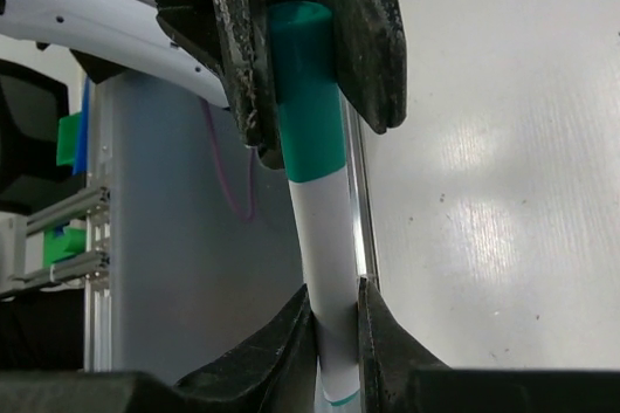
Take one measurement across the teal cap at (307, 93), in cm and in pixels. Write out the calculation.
Real size ≈ 3.4 cm
Edges: (298, 2), (316, 178)
Size in pixels = √((316 − 298)² + (178 − 2)²) = 177 px
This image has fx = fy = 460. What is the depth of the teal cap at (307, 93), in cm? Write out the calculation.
Distance = focal length × real size ÷ size in pixels = 460 × 3.4 ÷ 177 = 8.8 cm
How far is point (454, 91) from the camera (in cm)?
49.4
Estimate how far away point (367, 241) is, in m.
0.522
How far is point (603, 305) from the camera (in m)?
0.391
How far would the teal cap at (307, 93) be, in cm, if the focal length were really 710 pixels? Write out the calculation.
Distance = focal length × real size ÷ size in pixels = 710 × 3.4 ÷ 177 = 13.6 cm
